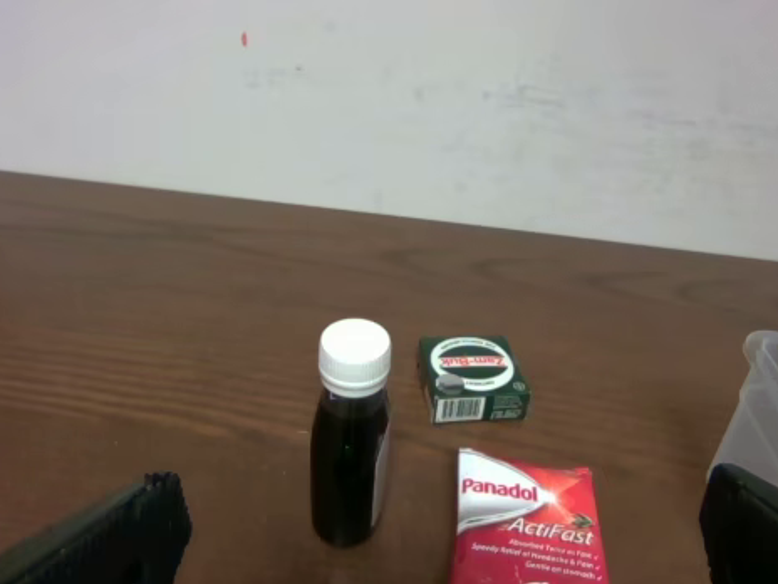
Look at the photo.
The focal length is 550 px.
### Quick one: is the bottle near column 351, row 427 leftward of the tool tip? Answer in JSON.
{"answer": true}

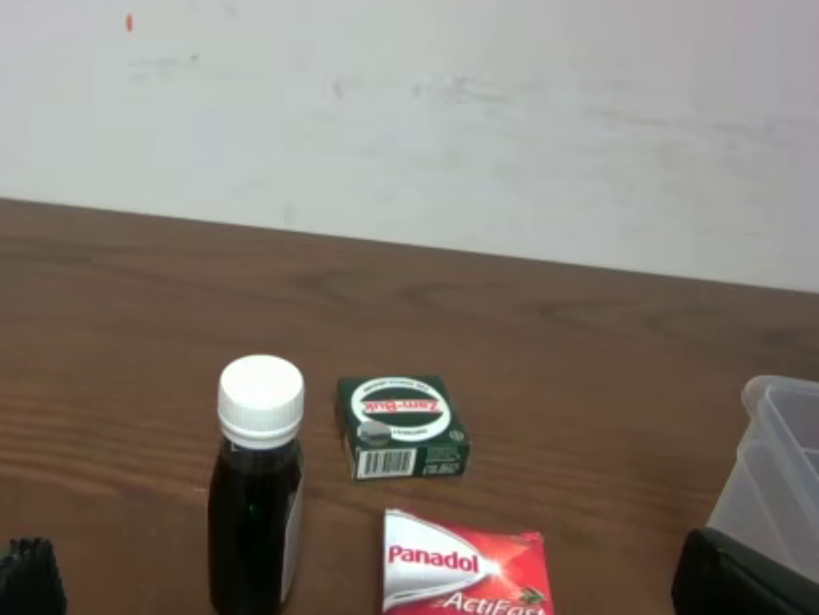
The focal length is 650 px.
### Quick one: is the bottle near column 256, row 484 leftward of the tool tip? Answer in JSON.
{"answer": true}

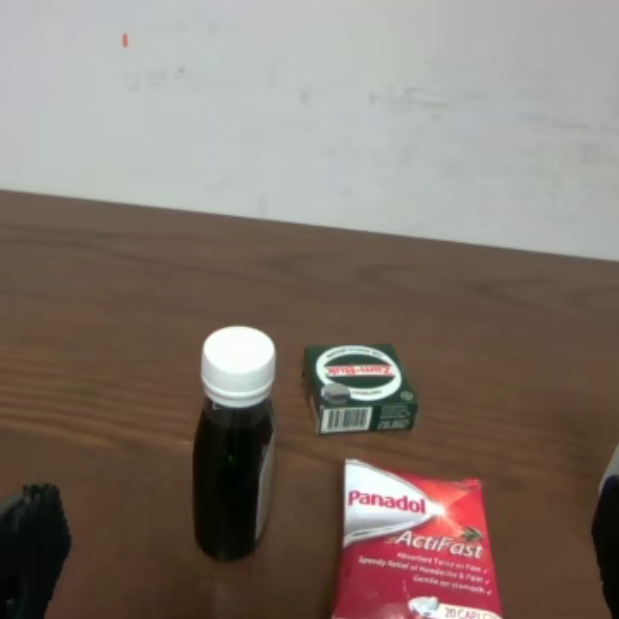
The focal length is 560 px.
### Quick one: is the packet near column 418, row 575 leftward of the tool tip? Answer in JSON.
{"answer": false}

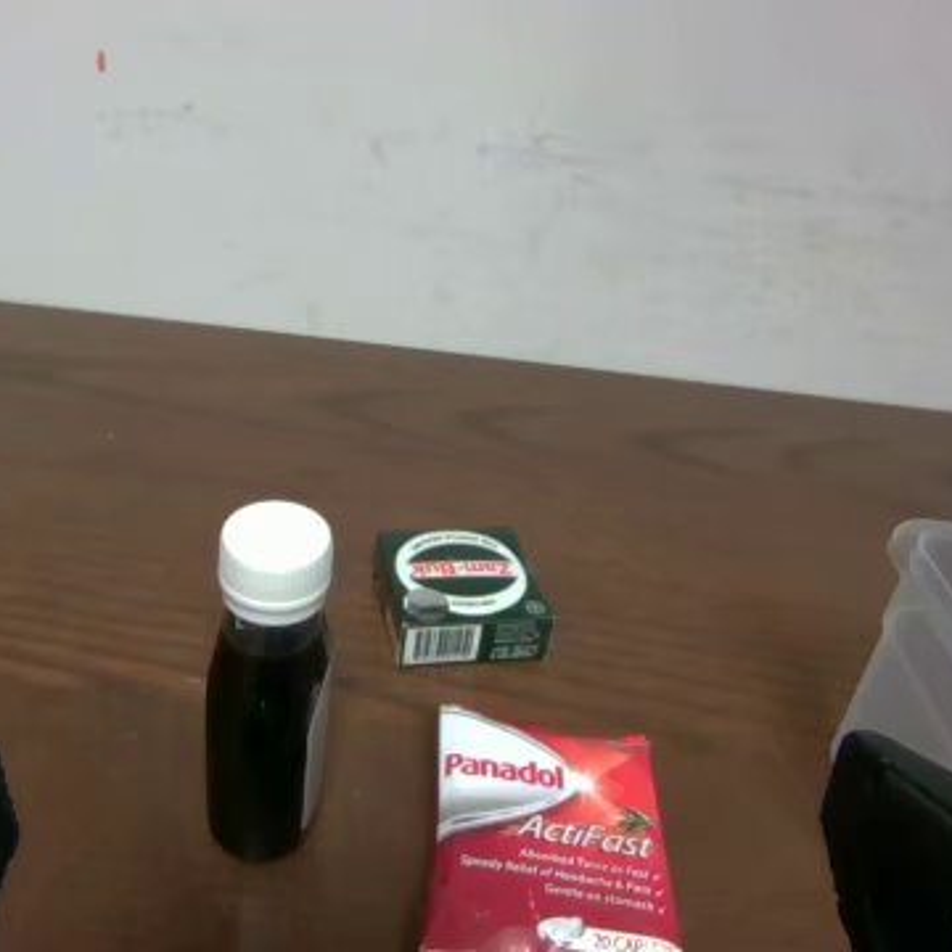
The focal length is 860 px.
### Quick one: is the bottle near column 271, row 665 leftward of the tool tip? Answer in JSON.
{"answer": true}

